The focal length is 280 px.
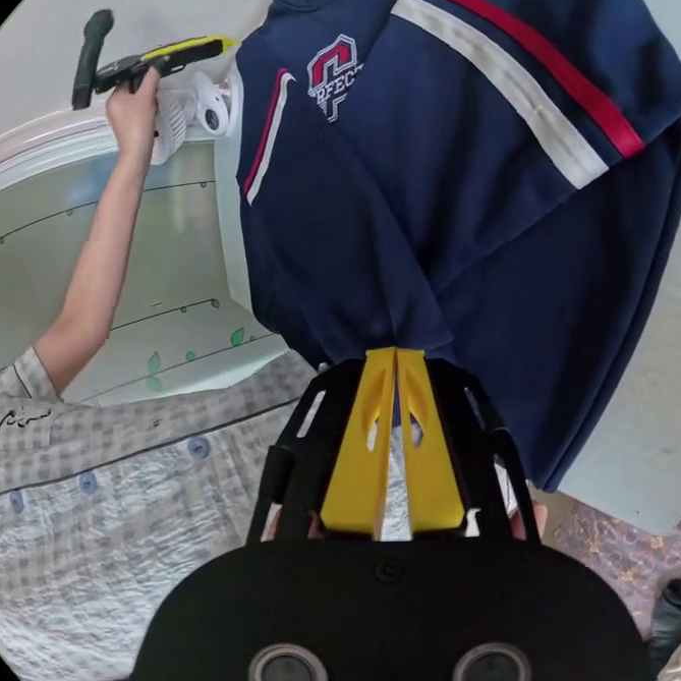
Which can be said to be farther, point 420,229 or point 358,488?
point 420,229

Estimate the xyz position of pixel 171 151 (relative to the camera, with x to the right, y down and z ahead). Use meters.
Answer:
(-0.301, -0.315, 0.387)

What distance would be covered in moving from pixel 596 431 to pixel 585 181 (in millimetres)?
139

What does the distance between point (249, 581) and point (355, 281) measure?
0.22m

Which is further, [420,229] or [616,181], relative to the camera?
[420,229]

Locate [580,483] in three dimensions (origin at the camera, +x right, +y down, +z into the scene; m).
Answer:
(0.156, 0.097, 0.130)

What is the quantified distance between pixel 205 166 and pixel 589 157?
2.454 ft

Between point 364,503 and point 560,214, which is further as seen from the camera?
point 560,214

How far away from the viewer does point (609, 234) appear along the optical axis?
0.09 m

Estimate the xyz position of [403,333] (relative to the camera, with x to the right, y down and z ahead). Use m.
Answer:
(0.043, -0.005, 0.192)

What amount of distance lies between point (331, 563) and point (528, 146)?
0.17m

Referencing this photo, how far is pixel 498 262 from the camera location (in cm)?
14.1

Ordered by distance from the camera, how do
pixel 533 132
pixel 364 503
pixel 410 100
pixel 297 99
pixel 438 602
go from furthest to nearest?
pixel 297 99 > pixel 410 100 > pixel 533 132 > pixel 364 503 > pixel 438 602

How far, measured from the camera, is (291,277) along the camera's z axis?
1.030 feet

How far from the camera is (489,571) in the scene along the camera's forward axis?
38 mm

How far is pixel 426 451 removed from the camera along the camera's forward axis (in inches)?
2.79

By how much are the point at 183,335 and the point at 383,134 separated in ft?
2.37

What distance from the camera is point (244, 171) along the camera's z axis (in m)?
0.38

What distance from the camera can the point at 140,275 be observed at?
1.991 ft

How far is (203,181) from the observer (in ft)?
1.96

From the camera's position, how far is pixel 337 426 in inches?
3.28

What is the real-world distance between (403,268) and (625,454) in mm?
187

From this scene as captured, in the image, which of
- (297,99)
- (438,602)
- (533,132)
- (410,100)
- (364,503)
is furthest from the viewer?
(297,99)
